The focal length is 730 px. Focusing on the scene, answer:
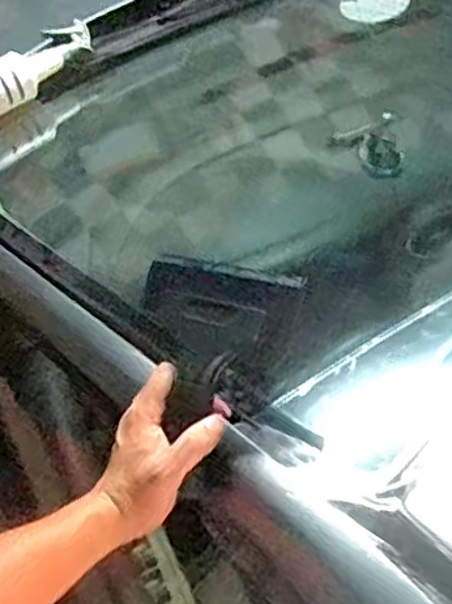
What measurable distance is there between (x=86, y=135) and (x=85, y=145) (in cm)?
4.0

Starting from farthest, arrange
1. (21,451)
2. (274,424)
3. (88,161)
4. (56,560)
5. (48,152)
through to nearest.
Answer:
(88,161), (48,152), (21,451), (274,424), (56,560)

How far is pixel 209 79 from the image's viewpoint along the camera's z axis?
9.028 ft

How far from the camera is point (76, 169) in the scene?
2.726m

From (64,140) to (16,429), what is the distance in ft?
5.626

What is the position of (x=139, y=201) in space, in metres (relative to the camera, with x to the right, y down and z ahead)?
(-0.340, -0.392, 2.823)

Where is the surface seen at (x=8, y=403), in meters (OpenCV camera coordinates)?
(-0.308, 0.143, 1.028)

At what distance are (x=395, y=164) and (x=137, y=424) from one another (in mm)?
811

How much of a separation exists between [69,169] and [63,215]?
21.0 cm

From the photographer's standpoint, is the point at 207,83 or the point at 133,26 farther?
the point at 207,83

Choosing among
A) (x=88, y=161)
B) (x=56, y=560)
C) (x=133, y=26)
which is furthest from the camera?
(x=88, y=161)

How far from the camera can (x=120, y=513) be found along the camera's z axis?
533 mm

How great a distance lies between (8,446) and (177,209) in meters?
1.914

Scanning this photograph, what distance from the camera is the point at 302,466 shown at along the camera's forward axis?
0.573m

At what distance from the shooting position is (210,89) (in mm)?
2762

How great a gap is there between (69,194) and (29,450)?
1724mm

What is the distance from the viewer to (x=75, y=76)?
1318 mm

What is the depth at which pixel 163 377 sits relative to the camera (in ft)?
1.832

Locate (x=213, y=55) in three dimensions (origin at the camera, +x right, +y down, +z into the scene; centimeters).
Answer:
(-4.4, -95.5, 274.8)

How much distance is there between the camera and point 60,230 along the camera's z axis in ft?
8.656

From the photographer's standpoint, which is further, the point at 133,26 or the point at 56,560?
the point at 133,26

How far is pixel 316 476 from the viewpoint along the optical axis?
571 mm

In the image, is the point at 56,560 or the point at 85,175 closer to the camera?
the point at 56,560
